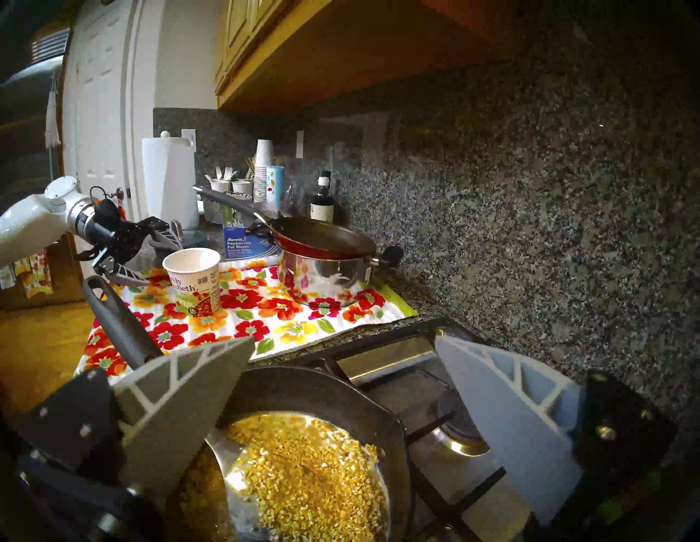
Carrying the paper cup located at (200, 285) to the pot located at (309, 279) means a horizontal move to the right in the frame.
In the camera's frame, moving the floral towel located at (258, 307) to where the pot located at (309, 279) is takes 9 centimetres right, 5 centimetres up and 1 centimetre back.
